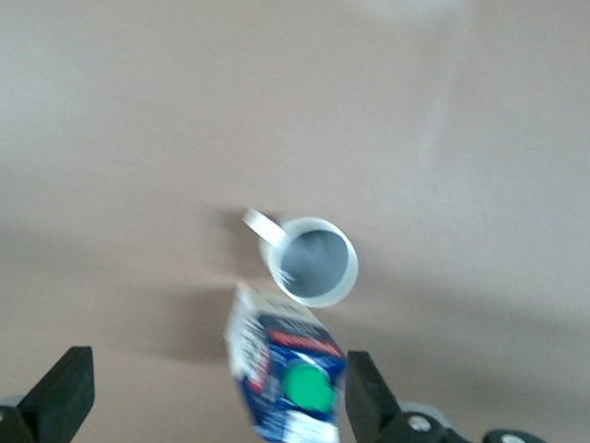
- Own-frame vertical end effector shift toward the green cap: down
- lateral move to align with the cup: 0.083 metres right
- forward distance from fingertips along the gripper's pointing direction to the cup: 0.351 metres
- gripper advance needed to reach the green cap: 0.131 metres
